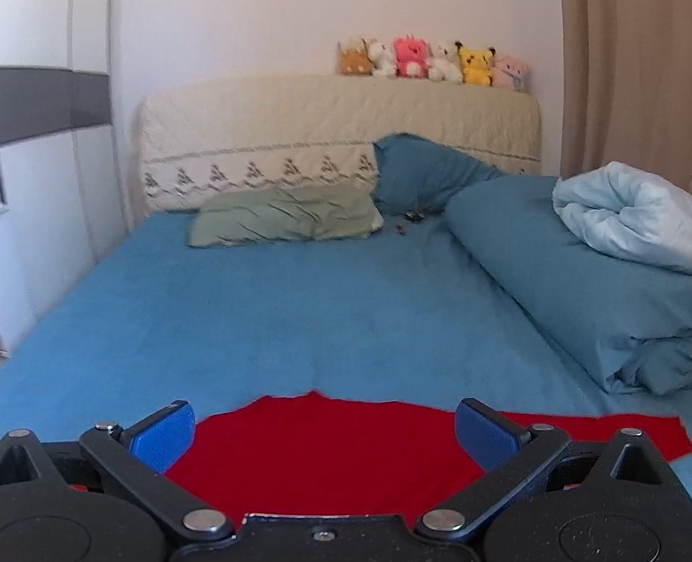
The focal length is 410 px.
Tell me which of the point at <458, 41> and the point at <297, 275> sits nearer to the lens.
point at <297, 275>
From this vantage point, how far off is the point at <266, 433> (metres)? Just the number.
0.53
how far away is the point at <413, 97> from the camera in this shot
Use metres. Just the number.
1.59
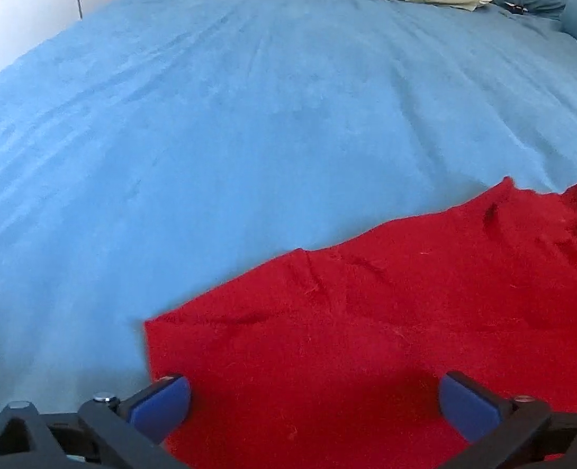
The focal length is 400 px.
Tell me which of the point at <91, 274> and the point at <78, 331> sits nearer to the lens.
point at <78, 331>
From this vantage point, how far off is the point at <376, 276> (metres)? Just the number.
0.17
how far away is the point at <54, 84> from the camera in this shot
Use metres. Just the number.
0.36
